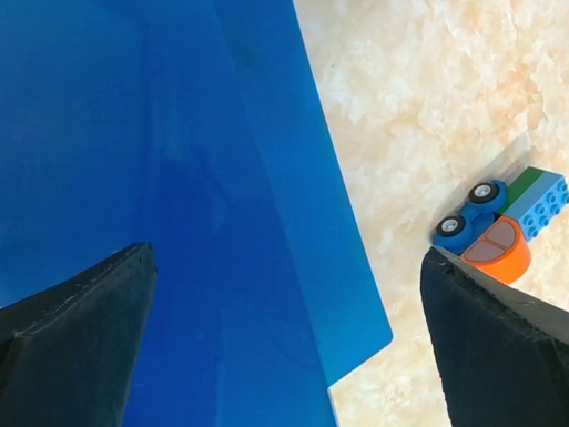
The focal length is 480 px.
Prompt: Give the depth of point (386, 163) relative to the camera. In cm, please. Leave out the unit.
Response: 42.3

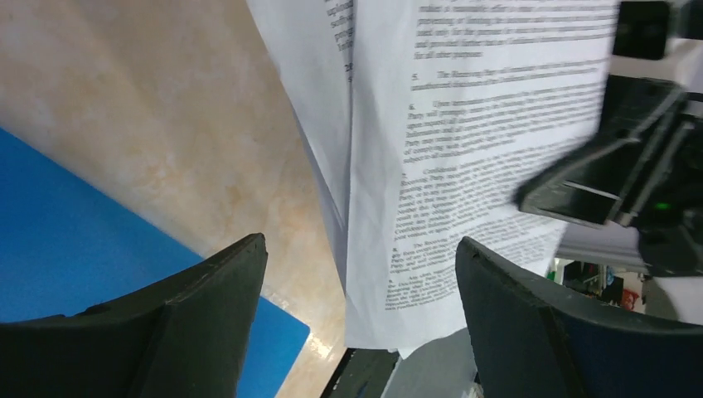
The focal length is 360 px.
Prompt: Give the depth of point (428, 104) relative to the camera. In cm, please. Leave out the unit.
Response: 16.5

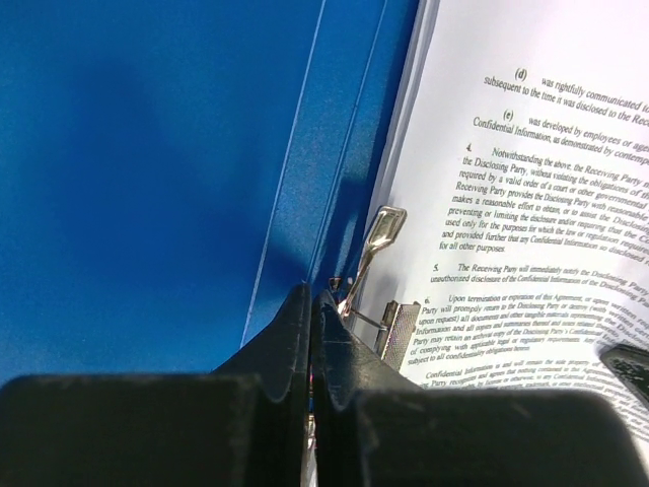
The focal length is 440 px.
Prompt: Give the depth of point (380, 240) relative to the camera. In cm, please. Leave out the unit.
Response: 15.2

